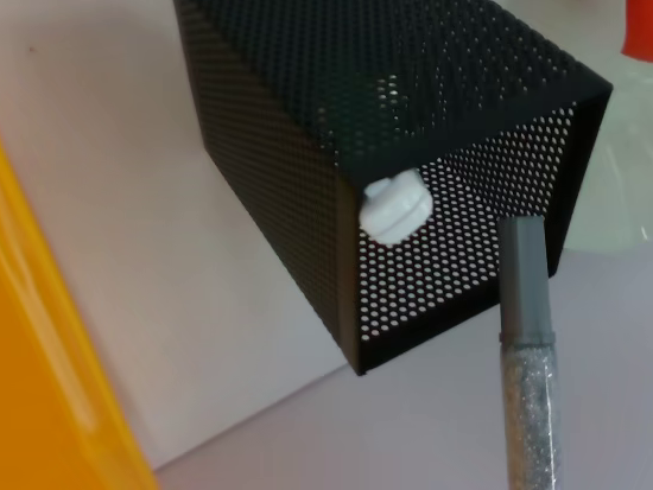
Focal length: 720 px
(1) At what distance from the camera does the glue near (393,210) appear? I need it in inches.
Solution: I'd say 5.7 in.
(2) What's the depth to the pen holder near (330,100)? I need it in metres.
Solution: The camera is 0.164 m from the pen holder near (330,100).
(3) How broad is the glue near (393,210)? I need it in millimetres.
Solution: 16 mm
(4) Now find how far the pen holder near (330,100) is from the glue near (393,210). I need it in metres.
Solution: Around 0.035 m, point to point.
